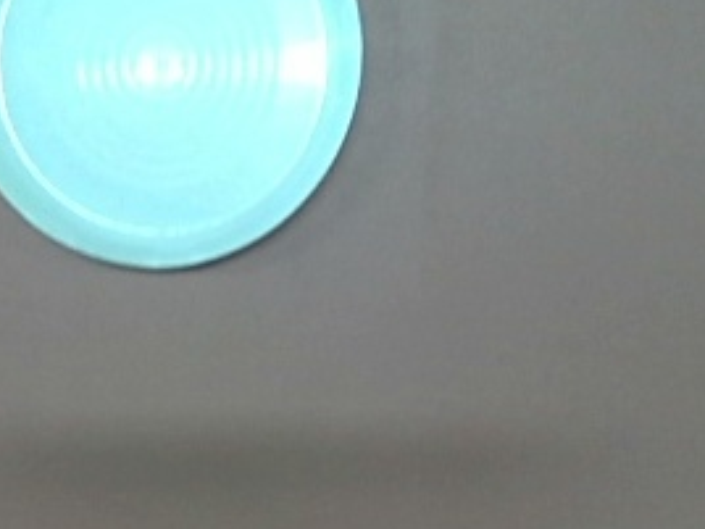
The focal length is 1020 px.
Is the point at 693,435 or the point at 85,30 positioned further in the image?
the point at 693,435

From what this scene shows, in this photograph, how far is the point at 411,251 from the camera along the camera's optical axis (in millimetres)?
495

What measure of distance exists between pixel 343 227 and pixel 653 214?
143 mm

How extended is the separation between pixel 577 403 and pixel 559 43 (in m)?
0.166

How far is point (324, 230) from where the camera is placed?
49.1 cm

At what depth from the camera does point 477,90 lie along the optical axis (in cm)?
49.5

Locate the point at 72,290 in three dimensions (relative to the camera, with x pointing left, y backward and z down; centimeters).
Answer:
(13.4, -48.1, 1.2)

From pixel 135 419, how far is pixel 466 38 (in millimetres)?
234

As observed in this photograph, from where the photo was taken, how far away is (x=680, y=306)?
506mm

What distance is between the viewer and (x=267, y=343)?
490 millimetres

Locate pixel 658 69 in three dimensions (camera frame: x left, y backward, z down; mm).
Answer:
(-135, -501, -85)

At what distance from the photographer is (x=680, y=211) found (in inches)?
19.86

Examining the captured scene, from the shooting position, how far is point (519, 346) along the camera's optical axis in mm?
501

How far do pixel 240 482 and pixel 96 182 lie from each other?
16.0cm

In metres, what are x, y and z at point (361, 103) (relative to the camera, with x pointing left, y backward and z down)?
(-0.002, -0.490, -0.072)

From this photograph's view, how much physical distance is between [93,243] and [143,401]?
8.0cm

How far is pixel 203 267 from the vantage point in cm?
48.7

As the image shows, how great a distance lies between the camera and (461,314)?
19.59 inches

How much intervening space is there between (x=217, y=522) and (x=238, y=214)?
15.1 centimetres
